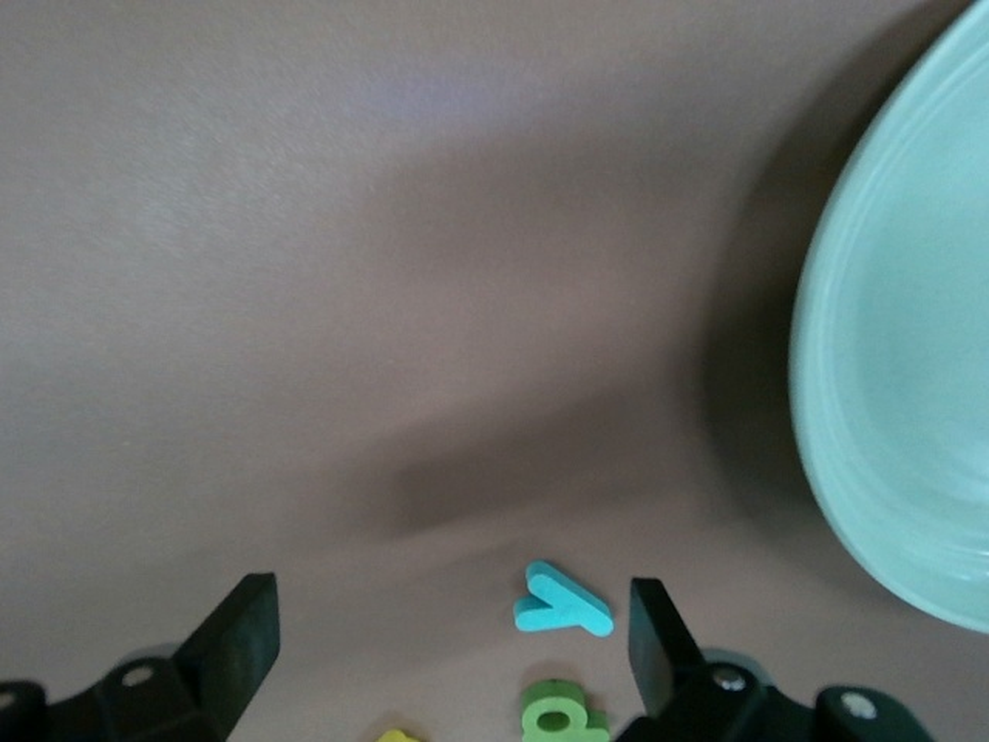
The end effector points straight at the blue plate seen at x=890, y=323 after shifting 122 mm right and 73 mm up.
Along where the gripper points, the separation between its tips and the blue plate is 12 mm.
